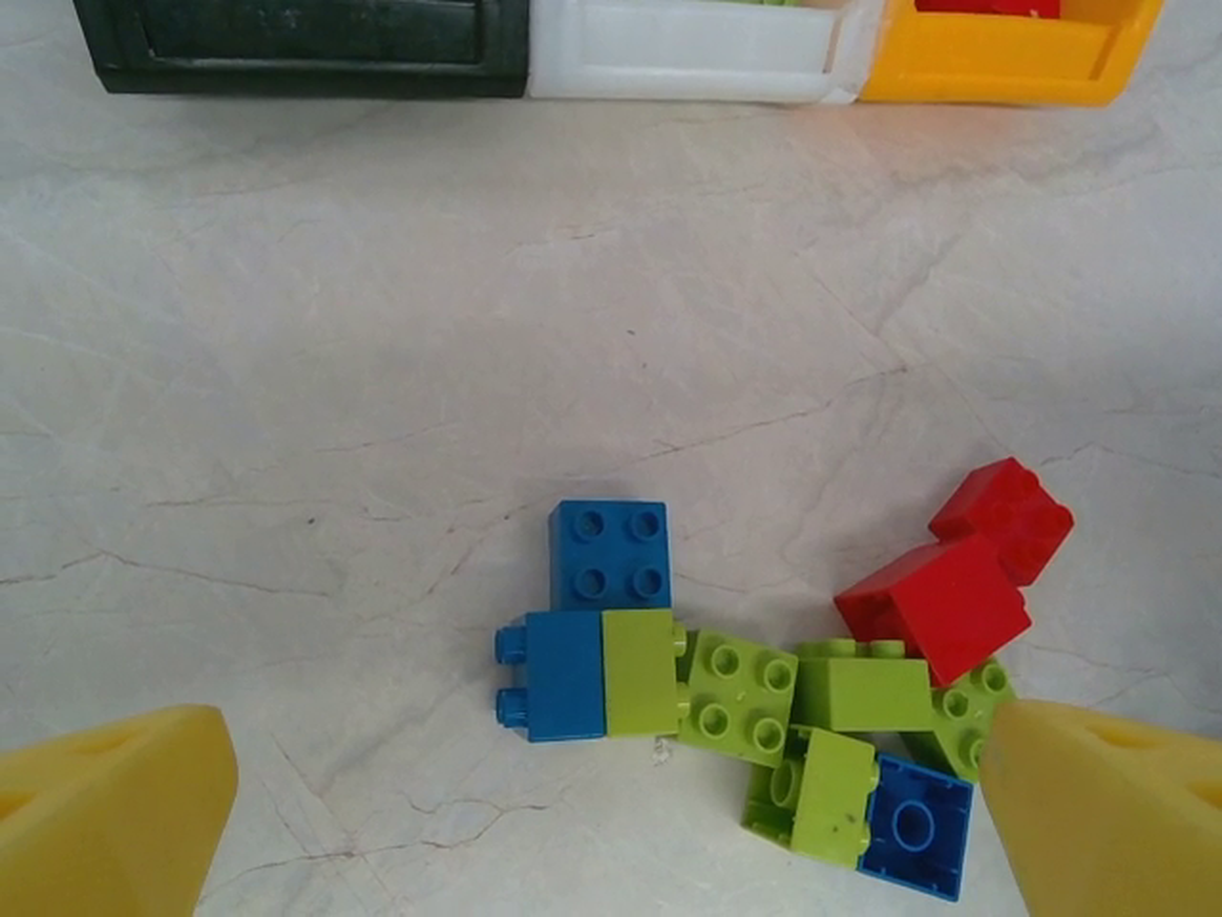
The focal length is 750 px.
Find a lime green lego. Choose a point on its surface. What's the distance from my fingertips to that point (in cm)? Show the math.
Where the fingertips would meet: at (606, 744), depth ≈ 9.3 cm
Lime green lego: at (642, 639), depth ≈ 19.4 cm
Ahead = object depth − fingertip depth = 19.4 − 9.3 = 10.1 cm
Right of the fingertips ≈ 1.0 cm
Down from the fingertips ≈ 1.1 cm
Straight-line distance = √(ahead² + right² + down²) = √(10.1² + 1.0² + 1.1²) = 10.2 cm
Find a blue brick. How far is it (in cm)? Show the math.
Location: (608, 543)
Edges: (550, 554), (667, 554)
Apparent size = 667 − 550 = 117 px
Physical size ≈ 3.3 cm
Distance from the camera = focal length × physical size / apparent size = 750 × 3.3 / 117 = 21.2 cm
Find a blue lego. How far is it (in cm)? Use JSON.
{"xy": [919, 810], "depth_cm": 20.9}
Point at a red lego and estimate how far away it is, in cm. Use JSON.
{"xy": [999, 505], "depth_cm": 24.3}
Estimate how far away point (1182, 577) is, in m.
0.279
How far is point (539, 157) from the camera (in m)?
0.262
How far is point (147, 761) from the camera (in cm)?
7.7
